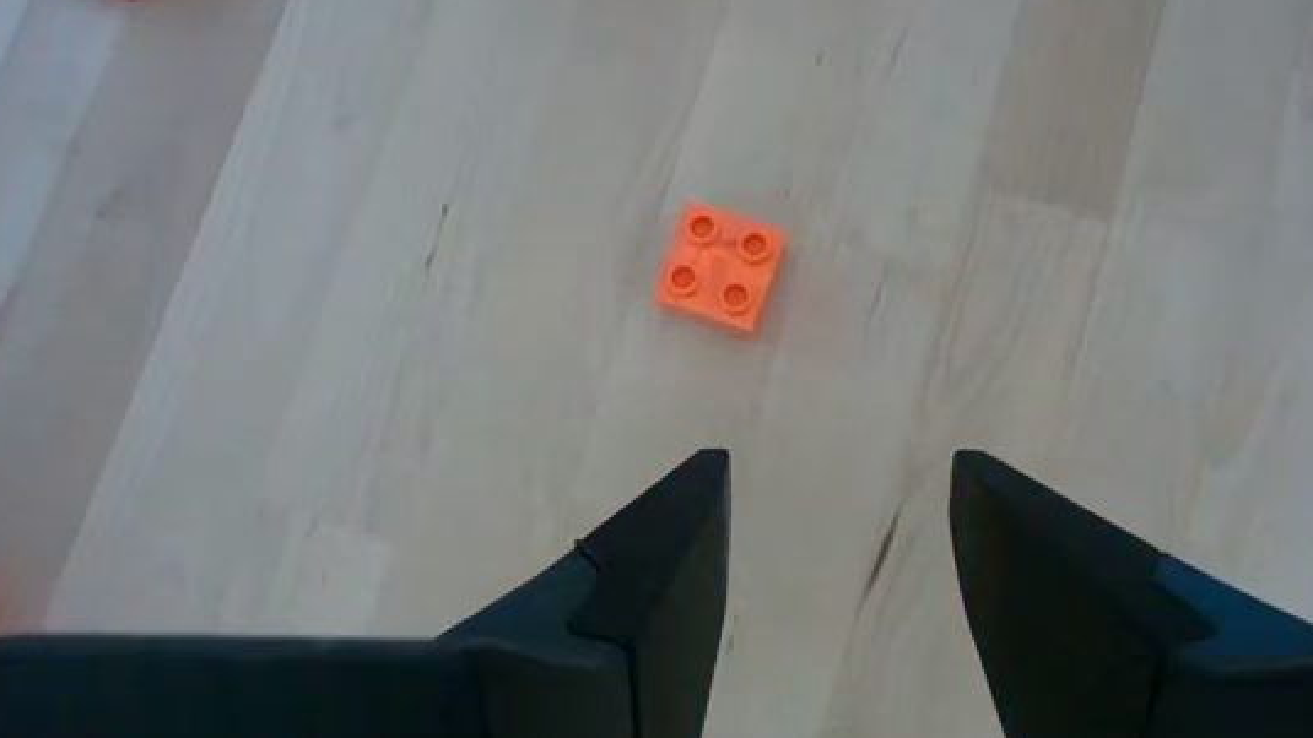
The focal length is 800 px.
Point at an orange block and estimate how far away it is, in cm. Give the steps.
Pixel: (722, 261)
Opposite edges: (702, 318), (738, 216)
Span in the image = sqrt((738 - 702)**2 + (318 - 216)**2) = 108 px
Real span ~ 3.2 cm
Depth = focal length * real span / span in the image = 800 * 3.2 / 108 = 23.7 cm
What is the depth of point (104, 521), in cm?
24.0
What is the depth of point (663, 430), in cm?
24.7
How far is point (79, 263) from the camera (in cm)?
24.9
